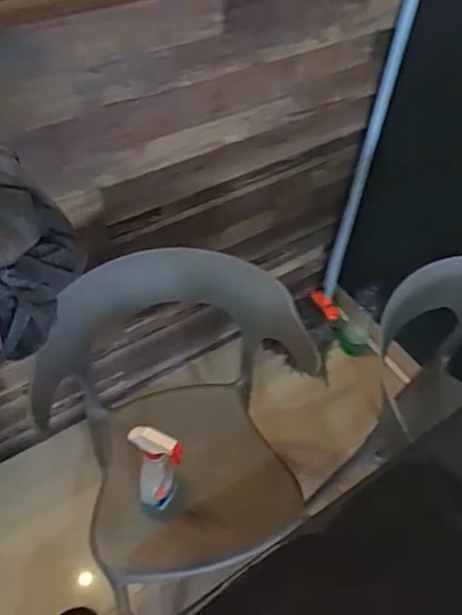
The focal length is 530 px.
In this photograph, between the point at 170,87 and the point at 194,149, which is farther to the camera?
the point at 194,149

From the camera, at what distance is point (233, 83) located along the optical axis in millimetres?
1051

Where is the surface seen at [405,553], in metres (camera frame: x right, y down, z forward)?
(0.220, 0.311, 0.647)

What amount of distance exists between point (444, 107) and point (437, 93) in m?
0.043

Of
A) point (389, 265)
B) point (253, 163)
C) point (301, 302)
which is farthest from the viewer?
point (301, 302)

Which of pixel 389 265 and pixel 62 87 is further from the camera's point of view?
pixel 389 265

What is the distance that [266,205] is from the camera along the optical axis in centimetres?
137.7

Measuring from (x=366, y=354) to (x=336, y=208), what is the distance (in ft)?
1.606

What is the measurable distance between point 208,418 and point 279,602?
0.502m

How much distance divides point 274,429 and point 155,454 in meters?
0.801

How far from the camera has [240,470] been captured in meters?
1.029

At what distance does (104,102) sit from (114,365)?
752mm

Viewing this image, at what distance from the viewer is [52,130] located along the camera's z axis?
878 mm

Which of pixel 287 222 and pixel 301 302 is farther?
pixel 301 302

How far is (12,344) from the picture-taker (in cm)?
47.0

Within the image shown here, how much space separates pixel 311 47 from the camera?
3.568 ft

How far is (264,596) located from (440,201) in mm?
1211

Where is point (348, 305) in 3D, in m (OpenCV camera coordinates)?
(0.395, -0.007, 1.753)

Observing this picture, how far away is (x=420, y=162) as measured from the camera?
1433 millimetres

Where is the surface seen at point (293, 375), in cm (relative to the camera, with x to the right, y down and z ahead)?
(20.8, 22.6, 172.2)

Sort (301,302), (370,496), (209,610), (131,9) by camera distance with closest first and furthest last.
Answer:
(209,610) < (370,496) < (131,9) < (301,302)

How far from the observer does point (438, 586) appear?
24.54 inches

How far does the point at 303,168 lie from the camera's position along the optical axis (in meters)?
1.369
